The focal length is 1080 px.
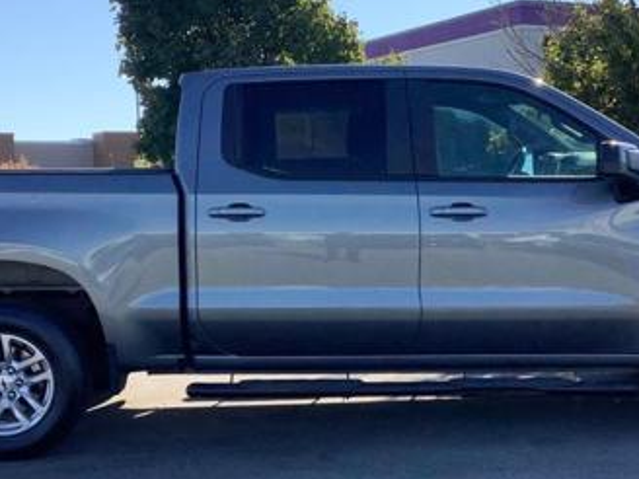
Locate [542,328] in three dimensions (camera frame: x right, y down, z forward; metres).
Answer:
(1.25, 0.50, 6.03)

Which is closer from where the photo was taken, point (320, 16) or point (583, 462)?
point (583, 462)

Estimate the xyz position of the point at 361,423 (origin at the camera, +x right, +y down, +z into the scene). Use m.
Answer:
(0.26, 1.16, 6.76)

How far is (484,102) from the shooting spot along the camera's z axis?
6.16 m

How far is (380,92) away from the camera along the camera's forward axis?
20.2ft

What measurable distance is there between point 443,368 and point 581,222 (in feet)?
3.67

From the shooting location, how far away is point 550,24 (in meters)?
16.0

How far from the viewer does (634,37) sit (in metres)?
13.0

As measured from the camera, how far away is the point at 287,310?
5.99 metres

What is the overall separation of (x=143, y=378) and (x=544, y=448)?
12.6 ft

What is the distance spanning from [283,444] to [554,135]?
238 centimetres

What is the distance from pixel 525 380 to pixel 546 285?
1.78 feet

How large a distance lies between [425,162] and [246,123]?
1.03 metres

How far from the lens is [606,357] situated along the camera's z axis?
19.9 feet

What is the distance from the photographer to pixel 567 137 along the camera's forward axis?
6.08 metres

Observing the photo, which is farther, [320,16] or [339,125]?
[320,16]

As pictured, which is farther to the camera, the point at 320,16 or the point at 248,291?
the point at 320,16

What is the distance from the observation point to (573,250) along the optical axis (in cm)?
595

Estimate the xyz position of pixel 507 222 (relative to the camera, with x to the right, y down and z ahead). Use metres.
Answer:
(1.03, -0.09, 5.94)

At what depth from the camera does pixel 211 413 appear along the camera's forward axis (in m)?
7.19

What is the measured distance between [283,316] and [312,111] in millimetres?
1172
